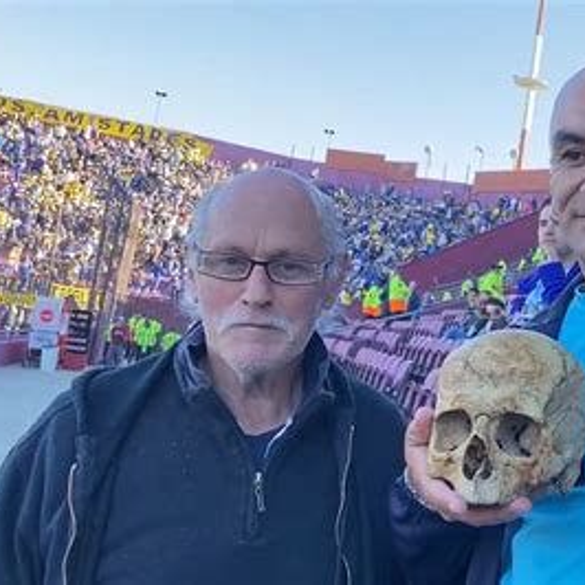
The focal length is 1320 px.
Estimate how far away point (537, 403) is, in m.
1.09
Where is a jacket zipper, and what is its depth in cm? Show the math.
Pixel: (262, 480)
Endpoints: (249, 537), (289, 416)
Size in pixels = √((289 − 249)² + (537 − 416)²) = 127 px
Physical size ≈ 12.9 cm
Distance = focal length × physical size / size in pixels = 1320 × 12.9 / 127 = 134.1 cm
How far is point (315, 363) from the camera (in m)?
1.43
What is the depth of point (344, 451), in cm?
136.4
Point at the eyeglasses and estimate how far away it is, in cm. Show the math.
Pixel: (271, 267)
Endpoints: (196, 262), (326, 273)
Size in pixels = √((326 − 196)² + (273 − 262)²) = 130 px
Physical size ≈ 13.5 cm
Distance = focal length × physical size / size in pixels = 1320 × 13.5 / 130 = 137.1 cm
